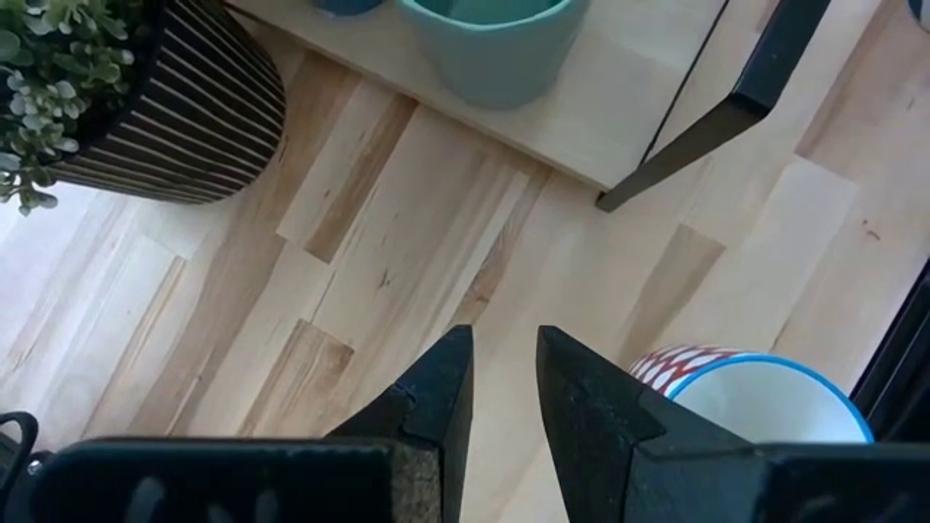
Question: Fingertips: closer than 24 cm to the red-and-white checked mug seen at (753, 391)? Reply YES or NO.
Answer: YES

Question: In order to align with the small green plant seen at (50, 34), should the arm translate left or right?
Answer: Left

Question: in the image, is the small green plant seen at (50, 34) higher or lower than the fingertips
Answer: Higher

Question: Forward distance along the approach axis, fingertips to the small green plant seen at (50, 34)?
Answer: 8.6 cm

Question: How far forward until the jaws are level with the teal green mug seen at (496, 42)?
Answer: 10.1 cm

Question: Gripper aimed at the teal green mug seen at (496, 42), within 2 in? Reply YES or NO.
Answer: NO

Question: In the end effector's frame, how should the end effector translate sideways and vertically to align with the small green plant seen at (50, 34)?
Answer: Left: 15.8 cm / up: 7.6 cm

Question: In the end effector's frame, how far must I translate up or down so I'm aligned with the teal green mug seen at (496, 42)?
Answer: Up: 7.4 cm

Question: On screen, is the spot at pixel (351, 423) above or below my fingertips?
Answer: Below

